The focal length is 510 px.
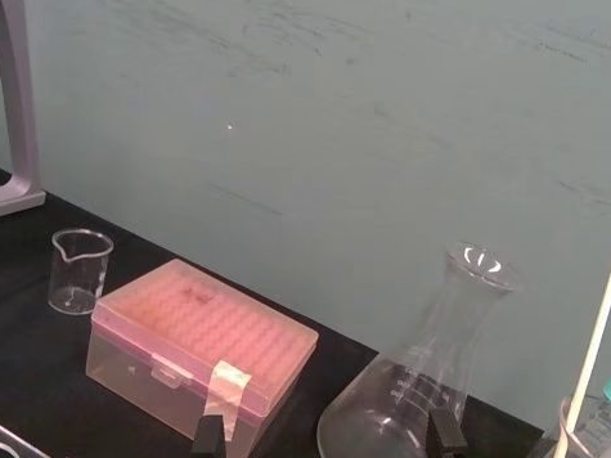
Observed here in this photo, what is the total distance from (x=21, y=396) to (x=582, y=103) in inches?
23.17

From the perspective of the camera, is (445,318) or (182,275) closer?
(445,318)

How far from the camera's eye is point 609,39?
0.537 m

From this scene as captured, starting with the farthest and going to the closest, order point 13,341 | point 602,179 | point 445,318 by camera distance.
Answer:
point 602,179, point 13,341, point 445,318

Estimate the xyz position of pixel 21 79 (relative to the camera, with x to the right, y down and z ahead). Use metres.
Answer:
(-0.220, -0.116, 0.391)

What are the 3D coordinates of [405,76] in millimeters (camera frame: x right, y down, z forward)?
(119, -180, 609)

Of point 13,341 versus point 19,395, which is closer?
point 19,395

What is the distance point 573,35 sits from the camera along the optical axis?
1.794 feet

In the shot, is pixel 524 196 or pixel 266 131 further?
pixel 266 131

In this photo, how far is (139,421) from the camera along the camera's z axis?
0.939ft

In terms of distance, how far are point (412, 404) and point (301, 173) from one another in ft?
1.471

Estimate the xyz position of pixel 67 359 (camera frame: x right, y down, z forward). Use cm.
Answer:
(-14.9, 8.2, 31.0)

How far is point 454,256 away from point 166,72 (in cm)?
56.2

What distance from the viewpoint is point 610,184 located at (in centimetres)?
57.0

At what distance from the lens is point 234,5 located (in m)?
0.647

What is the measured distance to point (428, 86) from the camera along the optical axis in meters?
0.604

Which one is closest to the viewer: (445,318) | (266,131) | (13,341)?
(445,318)

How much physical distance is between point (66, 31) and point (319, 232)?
46.4 centimetres

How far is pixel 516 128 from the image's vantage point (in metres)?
0.586

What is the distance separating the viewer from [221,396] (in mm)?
262

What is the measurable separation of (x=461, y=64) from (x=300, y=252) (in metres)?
0.315

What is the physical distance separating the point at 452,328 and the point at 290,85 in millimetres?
466

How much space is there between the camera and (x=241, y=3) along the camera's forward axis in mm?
644
